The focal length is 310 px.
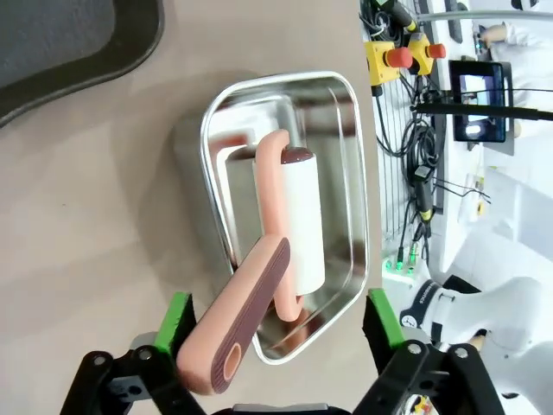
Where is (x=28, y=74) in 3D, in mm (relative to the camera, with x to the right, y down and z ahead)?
(-125, -70, 113)

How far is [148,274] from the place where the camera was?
0.188m

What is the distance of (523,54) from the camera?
3.543 feet

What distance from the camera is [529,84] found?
1131 millimetres

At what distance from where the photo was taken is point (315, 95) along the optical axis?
8.49 inches

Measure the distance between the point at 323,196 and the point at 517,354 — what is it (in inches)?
21.65

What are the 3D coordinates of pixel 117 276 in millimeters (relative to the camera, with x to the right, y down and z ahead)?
(-98, 39, 174)

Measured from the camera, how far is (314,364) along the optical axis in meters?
0.340

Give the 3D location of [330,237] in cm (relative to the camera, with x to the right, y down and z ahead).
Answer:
(4.9, 2.2, 27.5)

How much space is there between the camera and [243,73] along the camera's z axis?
208 mm

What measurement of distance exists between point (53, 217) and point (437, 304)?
646mm

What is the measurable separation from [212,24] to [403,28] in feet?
1.971

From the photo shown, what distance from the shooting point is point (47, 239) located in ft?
0.465

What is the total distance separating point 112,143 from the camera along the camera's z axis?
159mm

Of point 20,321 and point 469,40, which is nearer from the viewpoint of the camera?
point 20,321

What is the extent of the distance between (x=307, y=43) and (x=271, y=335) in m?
0.241

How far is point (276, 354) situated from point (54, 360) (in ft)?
0.507

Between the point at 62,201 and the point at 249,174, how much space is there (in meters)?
0.125

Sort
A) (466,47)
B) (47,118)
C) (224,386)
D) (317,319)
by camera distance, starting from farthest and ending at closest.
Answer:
(466,47)
(317,319)
(47,118)
(224,386)

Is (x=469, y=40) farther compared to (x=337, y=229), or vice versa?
(x=469, y=40)

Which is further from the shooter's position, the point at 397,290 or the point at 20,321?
the point at 397,290

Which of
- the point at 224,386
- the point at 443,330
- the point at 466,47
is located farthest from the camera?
the point at 466,47

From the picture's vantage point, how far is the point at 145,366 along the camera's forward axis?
0.092 meters
